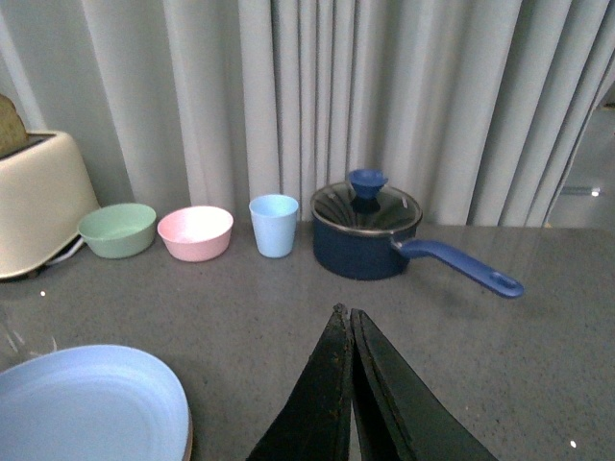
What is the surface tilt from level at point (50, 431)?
3°

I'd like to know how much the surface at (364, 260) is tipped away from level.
89°

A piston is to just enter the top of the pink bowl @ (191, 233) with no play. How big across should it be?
11.6 centimeters

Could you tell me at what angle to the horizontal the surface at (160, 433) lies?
22°

